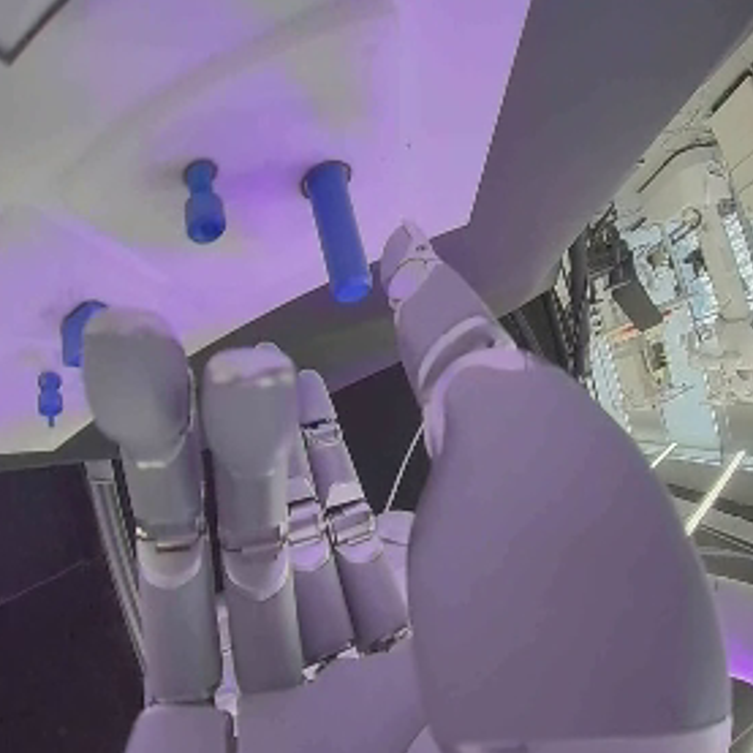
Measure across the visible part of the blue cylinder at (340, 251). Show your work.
Physical size ≈ 4.7 cm
Edge pixels: (323, 164), (351, 303)
Size in pixels = √((351 - 323)² + (303 - 164)²) = 142 px
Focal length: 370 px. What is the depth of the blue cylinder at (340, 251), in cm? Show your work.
Depth = focal length · physical size / size in pixels = 370 · 4.7 / 142 = 12.2 cm
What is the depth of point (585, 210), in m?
0.308
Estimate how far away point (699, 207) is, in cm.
205.1
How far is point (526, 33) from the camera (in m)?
0.104
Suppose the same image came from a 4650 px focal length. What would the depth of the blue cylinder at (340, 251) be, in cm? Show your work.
Depth = focal length · physical size / size in pixels = 4650 · 4.7 / 142 = 153.9 cm
